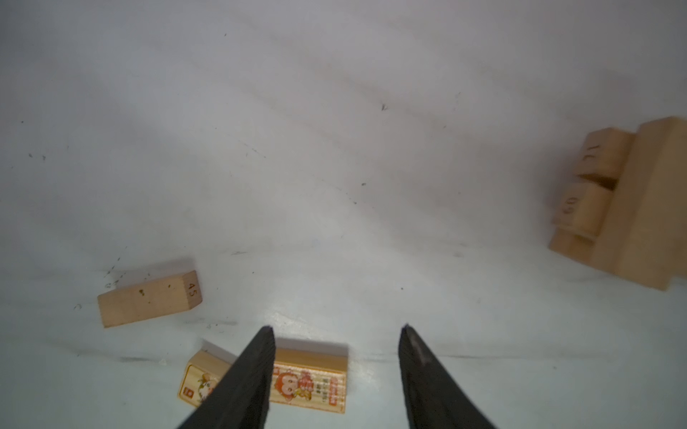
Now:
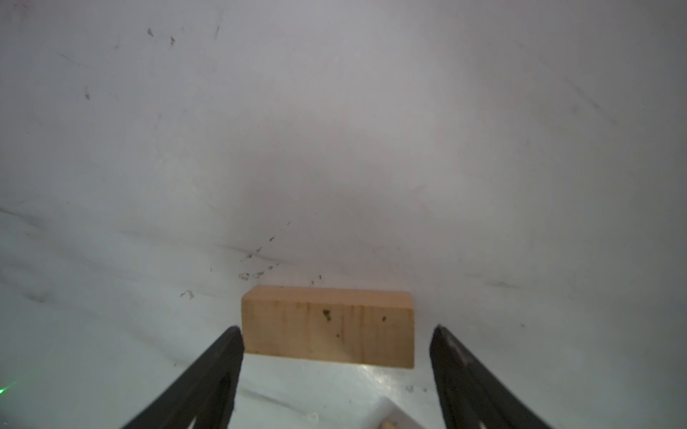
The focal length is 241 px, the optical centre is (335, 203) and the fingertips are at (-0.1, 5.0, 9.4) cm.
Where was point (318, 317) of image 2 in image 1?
[137, 295]
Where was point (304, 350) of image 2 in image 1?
[135, 316]
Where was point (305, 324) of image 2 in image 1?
[132, 301]
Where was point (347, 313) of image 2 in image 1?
[151, 288]
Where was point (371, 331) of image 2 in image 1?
[164, 295]
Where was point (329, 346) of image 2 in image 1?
[147, 310]
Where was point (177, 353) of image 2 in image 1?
[78, 346]
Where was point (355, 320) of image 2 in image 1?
[155, 291]
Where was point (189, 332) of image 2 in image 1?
[82, 331]
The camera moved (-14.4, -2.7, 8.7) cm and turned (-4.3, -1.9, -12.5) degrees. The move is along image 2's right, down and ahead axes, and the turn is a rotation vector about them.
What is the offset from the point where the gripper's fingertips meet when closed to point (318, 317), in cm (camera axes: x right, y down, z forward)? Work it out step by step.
Same point in image 1: (137, 295)
Lens distortion: small
Without the rotation = (137, 295) rotated by (4.3, 1.9, 12.5) degrees = (141, 231)
Shift in x = 141 − 318 = -177 px
Pixels from centre = 141 − 335 = -194 px
Depth = (focal length × move right − pixels from centre × move ahead) ÷ shift = (241 × (-14.4) − (-194) × 8.7) ÷ (-177) = (-3470.4 − (-1687.8)) ÷ (-177) = -1782.6 ÷ (-177) = 10.1 cm
Right of the camera ≈ -0.7 cm
Down from the camera ≈ 4.5 cm
Offset = (right, down, depth) − fingertips = (-0.7, 4.5, 10.1) − (-0.1, 5.0, 9.4) = (-0.6, -0.5, 0.7) cm
Would closing now pinch that exact spot? maybe
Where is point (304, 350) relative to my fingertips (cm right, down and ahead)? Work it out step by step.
Same point in image 1: (135, 316)
Lens distortion: small
Without the rotation = (135, 316) rotated by (4.3, 1.9, 12.5) degrees = (136, 250)
Shift in x = 136 − 304 = -168 px
Pixels from centre = 136 − 335 = -199 px
Depth = (focal length × move right − pixels from centre × move ahead) ÷ shift = (241 × (-14.4) − (-199) × 8.7) ÷ (-168) = (-3470.4 − (-1731.3)) ÷ (-168) = -1739.1 ÷ (-168) = 10.4 cm
Right of the camera ≈ -1.3 cm
Down from the camera ≈ 6.0 cm
Offset = (right, down, depth) − fingertips = (-1.3, 6.0, 10.4) − (-0.1, 5.0, 9.4) = (-1.2, 1.0, 1.0) cm
Would closing now pinch that exact spot? maybe
